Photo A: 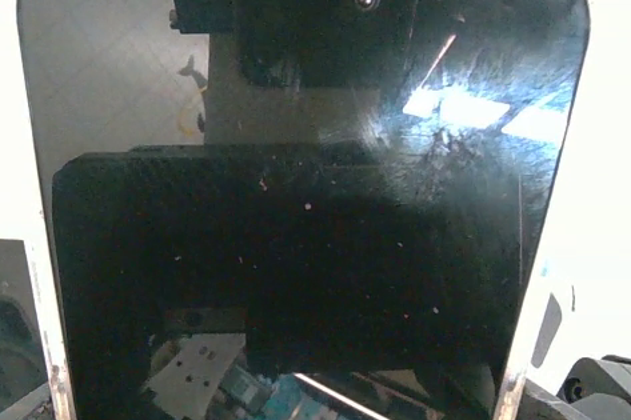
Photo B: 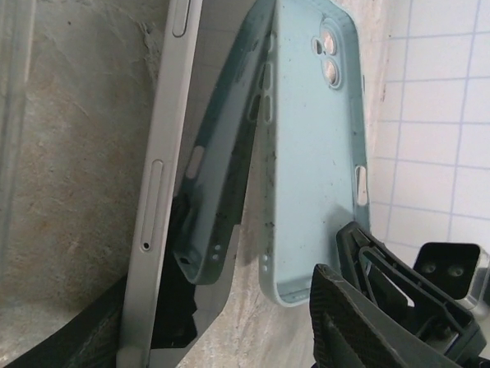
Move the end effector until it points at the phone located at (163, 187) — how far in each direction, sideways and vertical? 0.015 m left and 0.037 m up
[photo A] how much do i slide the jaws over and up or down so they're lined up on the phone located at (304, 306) 0.003 m right and 0.025 m up
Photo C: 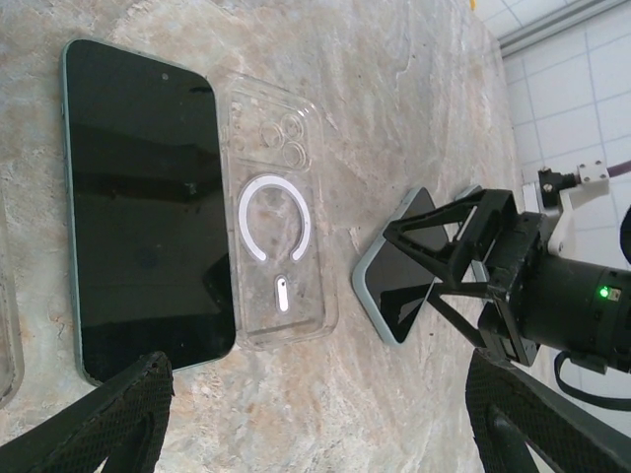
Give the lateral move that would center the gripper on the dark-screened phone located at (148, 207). 0.076 m left
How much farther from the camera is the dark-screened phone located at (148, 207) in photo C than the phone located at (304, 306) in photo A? 0.092 m
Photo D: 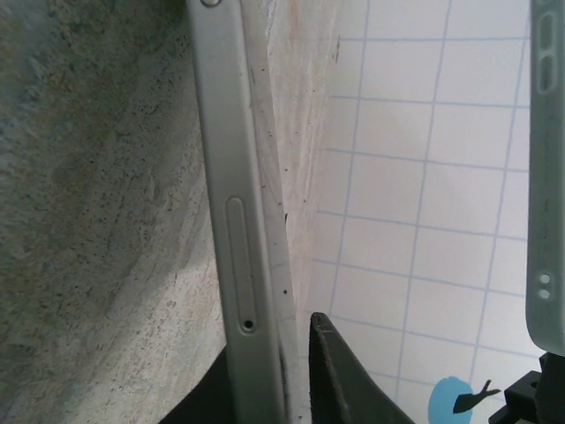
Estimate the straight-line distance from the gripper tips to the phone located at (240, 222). ~0.048 m
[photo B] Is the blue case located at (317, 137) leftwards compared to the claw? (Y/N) N
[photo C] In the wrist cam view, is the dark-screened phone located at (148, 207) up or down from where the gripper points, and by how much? 0.006 m up
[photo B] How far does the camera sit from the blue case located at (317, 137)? ~0.163 m
